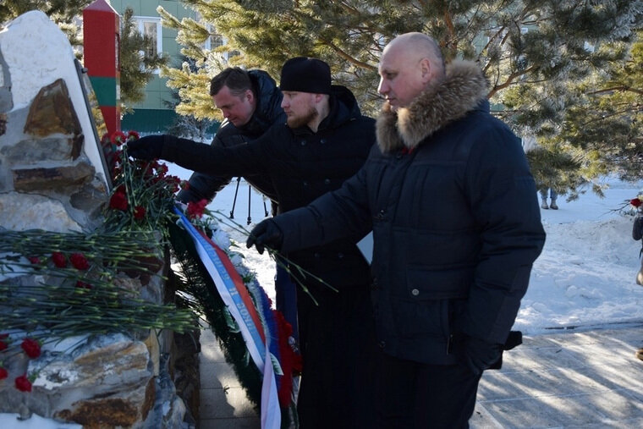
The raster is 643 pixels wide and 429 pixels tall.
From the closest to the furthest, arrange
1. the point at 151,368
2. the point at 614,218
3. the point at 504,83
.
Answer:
1. the point at 151,368
2. the point at 504,83
3. the point at 614,218

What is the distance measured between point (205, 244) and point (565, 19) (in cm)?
364

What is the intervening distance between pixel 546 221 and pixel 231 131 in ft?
33.1

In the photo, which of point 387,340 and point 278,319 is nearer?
point 387,340

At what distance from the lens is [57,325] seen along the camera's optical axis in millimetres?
2158

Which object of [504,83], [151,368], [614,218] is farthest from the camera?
[614,218]

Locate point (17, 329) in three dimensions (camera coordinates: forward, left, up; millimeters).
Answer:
(2178, 988, -374)

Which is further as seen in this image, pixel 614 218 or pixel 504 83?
pixel 614 218

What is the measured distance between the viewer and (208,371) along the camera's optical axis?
4.44m

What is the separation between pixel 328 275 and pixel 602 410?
1986mm

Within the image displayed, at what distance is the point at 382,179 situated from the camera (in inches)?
103

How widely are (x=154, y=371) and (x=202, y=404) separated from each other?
1.61m

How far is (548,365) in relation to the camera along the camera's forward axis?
4.68m

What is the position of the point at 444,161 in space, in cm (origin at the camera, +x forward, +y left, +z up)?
(240, -44, 19)

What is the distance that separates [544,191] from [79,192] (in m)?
6.08

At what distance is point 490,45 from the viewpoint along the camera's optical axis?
558cm

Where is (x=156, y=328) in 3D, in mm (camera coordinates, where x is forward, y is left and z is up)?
(2406, 591, -410)

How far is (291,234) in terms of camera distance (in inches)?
110

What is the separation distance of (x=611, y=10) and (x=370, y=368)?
3.44m

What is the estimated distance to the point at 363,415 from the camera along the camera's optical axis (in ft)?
9.71

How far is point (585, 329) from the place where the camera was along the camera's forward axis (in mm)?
5582

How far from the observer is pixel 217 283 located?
2.75 metres
